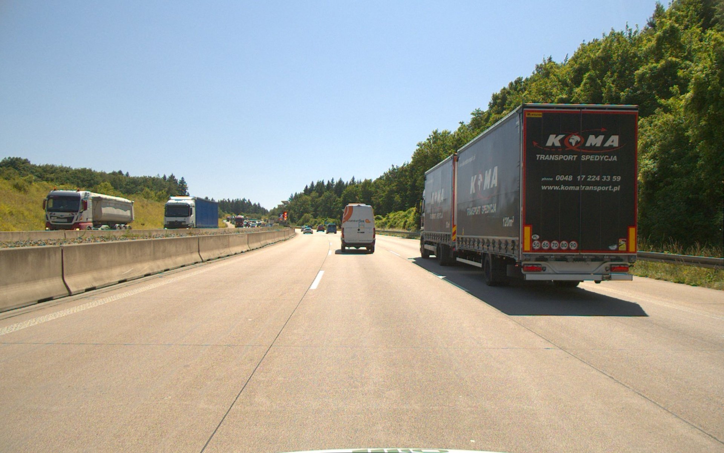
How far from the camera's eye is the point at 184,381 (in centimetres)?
608

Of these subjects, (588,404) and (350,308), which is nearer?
(588,404)

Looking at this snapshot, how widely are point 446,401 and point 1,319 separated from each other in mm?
8000

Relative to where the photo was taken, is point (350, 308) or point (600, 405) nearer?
point (600, 405)

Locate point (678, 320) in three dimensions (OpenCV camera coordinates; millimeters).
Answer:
(5406, 1614, 10580)

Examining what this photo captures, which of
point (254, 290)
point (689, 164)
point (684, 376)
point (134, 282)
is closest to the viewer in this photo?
point (684, 376)

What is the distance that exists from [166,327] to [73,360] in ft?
7.69

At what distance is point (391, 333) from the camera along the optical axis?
9.02 metres

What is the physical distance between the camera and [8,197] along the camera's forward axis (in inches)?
2430

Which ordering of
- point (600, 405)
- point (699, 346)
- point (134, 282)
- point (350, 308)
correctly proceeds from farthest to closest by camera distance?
point (134, 282) > point (350, 308) > point (699, 346) > point (600, 405)

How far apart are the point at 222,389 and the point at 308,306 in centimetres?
620

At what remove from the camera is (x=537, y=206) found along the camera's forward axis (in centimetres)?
1209

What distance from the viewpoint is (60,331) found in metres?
8.80

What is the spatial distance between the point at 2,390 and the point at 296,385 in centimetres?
277

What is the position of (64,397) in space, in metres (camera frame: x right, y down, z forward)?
(-2.78, 1.52, 5.58)

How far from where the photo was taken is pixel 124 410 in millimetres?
5096

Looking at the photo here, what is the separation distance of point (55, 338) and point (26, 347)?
0.62 m

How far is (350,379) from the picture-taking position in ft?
20.4

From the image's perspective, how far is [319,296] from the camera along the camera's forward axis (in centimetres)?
1370

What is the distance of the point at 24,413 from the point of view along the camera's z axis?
500 cm

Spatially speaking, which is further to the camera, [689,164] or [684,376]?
[689,164]

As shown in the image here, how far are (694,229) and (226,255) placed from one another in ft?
67.9

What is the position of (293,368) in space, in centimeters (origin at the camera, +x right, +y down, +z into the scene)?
(-82, 152, 669)
